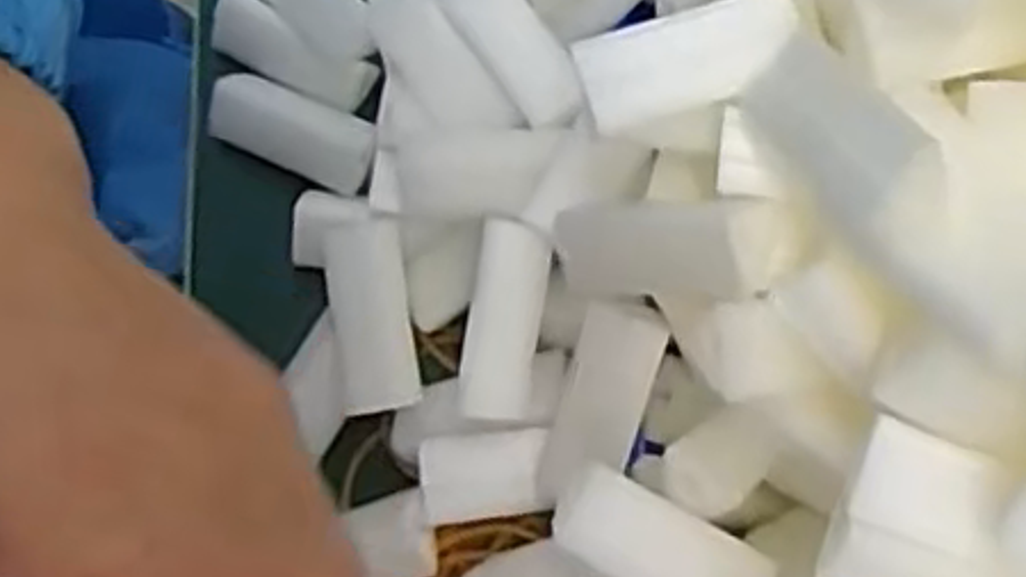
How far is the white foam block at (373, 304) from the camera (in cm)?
33.5
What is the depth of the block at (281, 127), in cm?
35.7
